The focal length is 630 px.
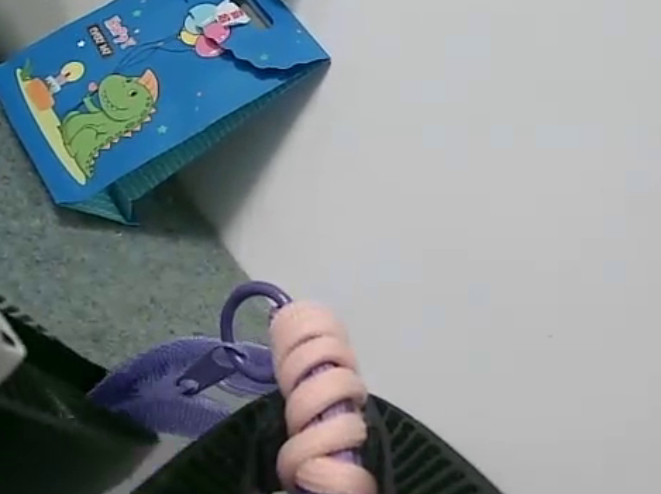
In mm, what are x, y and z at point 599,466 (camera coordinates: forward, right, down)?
(441, 194, 158)

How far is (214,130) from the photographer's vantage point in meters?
0.599

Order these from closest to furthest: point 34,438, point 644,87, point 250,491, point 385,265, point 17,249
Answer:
point 250,491
point 34,438
point 644,87
point 17,249
point 385,265

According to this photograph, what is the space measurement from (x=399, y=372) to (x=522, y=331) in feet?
0.382

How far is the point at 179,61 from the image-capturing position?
0.624 metres

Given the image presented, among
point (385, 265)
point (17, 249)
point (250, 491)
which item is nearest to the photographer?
point (250, 491)

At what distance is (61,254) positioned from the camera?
0.522 metres

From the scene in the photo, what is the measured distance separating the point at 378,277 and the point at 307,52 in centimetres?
22.6

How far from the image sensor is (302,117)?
0.628 meters

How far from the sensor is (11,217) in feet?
1.721

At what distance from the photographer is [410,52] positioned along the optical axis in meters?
0.558

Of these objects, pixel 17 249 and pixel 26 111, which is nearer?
pixel 17 249

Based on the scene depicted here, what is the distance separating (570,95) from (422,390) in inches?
10.32

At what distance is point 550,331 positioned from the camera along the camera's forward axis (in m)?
0.468

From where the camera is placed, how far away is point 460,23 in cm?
53.0

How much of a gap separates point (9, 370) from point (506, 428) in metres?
0.410

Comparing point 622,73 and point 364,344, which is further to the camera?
point 364,344

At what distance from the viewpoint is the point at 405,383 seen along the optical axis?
1.770 feet

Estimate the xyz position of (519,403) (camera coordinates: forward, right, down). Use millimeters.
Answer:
(478, 146, 121)

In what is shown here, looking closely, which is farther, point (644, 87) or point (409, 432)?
point (644, 87)

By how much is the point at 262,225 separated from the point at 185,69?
6.40 inches

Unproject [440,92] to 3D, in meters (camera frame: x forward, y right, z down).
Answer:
(0.538, 0.093, -0.130)

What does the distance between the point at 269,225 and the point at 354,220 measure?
0.102 m
